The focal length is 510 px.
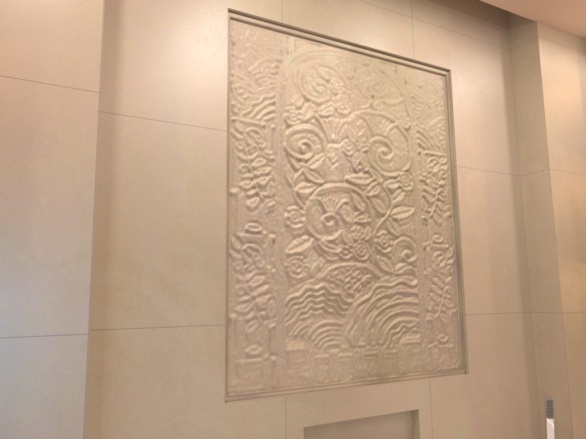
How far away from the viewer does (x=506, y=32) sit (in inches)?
99.1

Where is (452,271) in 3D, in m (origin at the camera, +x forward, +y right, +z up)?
(2.16, 0.68, -0.22)

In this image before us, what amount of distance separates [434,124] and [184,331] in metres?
1.39

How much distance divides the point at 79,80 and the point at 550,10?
2.07 m

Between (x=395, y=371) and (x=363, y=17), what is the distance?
55.9 inches

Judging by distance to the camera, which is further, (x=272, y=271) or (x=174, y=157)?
(x=272, y=271)

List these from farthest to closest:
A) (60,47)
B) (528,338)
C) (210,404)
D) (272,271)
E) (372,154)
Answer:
(528,338), (372,154), (272,271), (210,404), (60,47)

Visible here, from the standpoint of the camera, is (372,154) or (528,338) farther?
(528,338)

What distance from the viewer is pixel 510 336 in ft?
7.36

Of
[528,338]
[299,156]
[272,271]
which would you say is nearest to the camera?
[272,271]

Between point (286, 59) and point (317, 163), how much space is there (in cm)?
40

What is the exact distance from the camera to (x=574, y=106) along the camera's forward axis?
2.46m

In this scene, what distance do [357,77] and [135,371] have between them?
137cm

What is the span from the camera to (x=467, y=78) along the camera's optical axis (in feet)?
7.66

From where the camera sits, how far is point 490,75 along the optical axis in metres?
2.42

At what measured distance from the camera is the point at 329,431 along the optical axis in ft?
5.86

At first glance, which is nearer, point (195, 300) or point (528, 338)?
point (195, 300)

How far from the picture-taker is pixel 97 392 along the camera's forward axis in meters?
1.41

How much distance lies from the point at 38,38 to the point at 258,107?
733 mm

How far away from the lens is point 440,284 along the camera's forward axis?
6.95ft

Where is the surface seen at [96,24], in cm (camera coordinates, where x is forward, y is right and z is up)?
(139, -54, 53)

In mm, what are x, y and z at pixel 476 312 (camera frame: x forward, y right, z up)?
(2161, 783, -396)

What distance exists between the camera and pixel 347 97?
79.1 inches
